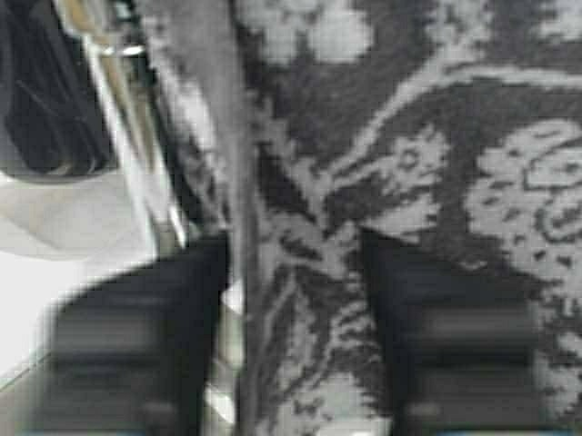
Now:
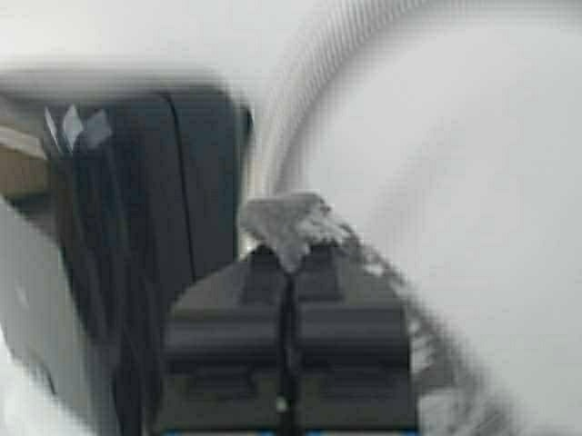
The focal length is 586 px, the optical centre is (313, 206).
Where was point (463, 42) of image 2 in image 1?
out of view
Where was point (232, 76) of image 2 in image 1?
out of view
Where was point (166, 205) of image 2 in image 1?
out of view
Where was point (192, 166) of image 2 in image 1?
out of view
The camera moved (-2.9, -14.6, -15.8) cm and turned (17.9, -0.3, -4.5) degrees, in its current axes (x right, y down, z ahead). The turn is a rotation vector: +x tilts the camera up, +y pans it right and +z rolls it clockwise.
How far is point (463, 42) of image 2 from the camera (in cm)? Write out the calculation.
In image 1: out of view, so can't triangulate
Depth ≈ 30.0 cm
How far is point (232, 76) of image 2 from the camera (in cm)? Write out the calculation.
In image 1: out of view, so can't triangulate
Depth ≈ 44.1 cm
